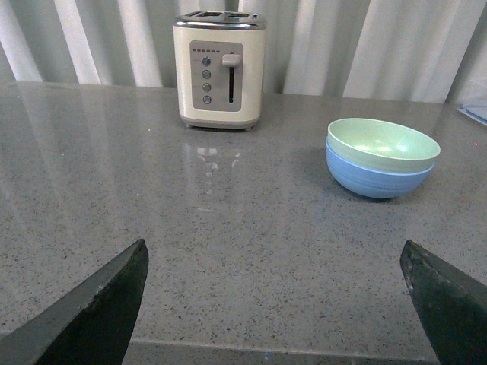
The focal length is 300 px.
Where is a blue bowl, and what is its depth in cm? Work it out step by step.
Pixel: (369, 182)
Endpoints: (327, 163), (419, 184)
Size in the image = √((419 - 327)² + (184 - 163)²) = 94 px
True size ≈ 10.8 cm
Distance = focal length × true size / size in the image = 300 × 10.8 / 94 = 34.5 cm
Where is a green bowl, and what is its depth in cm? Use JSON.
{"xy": [377, 144], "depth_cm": 44.0}
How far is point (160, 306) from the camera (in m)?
0.246
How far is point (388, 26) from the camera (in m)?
0.693
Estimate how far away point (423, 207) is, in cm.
37.8
